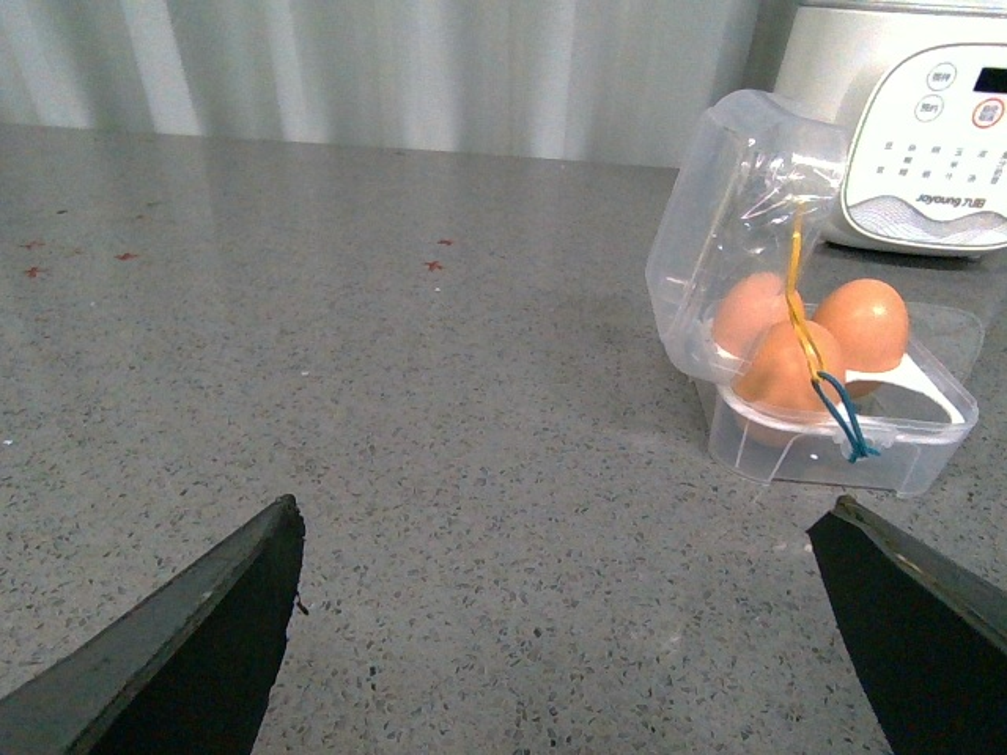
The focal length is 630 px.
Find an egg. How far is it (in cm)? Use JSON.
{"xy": [866, 313], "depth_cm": 27.5}
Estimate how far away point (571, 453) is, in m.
0.270
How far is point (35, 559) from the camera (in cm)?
20.8
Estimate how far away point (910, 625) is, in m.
0.080
